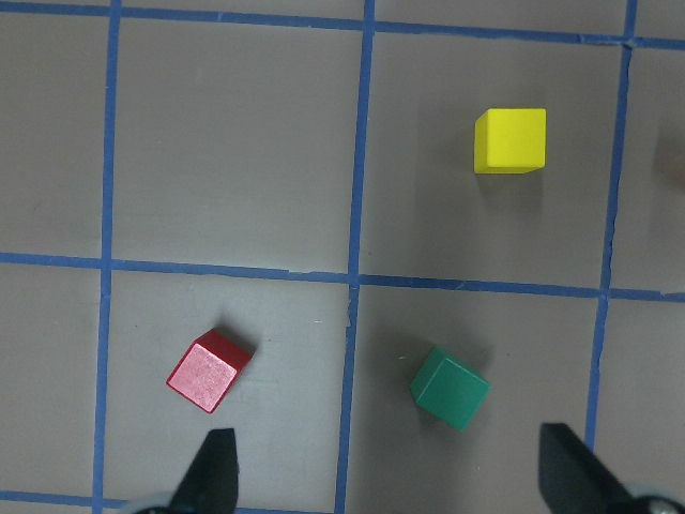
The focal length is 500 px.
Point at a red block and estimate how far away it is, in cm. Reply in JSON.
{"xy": [212, 363], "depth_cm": 43.0}
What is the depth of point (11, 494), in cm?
49.2
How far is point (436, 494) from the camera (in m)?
0.490
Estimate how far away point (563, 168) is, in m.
0.471
